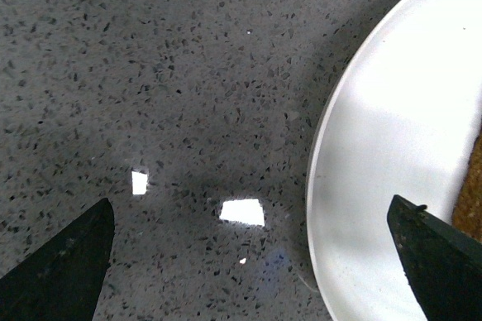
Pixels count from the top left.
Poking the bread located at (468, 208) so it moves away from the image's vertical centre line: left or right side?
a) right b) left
b
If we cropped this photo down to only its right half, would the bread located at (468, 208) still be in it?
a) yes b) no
a
